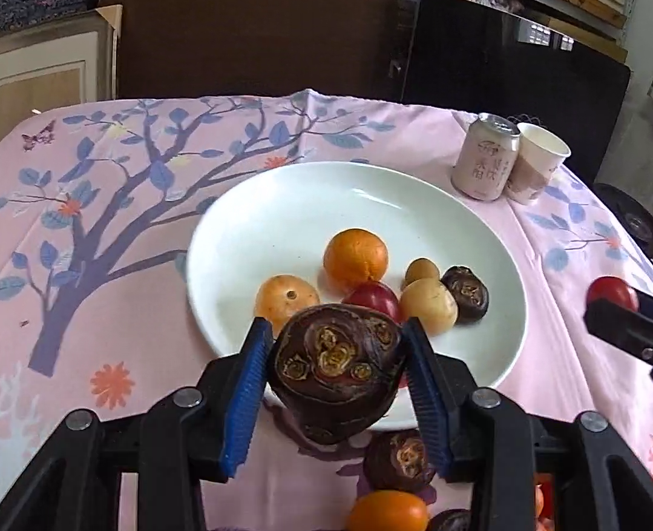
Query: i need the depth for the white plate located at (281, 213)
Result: 0.319 meters
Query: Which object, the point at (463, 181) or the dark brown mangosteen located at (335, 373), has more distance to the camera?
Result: The point at (463, 181)
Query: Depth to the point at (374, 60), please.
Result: 0.985 meters
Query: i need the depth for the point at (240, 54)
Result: 0.917 meters
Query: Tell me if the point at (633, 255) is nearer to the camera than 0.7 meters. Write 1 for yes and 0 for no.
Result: 1
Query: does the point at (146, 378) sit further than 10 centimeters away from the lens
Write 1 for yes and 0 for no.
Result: 1
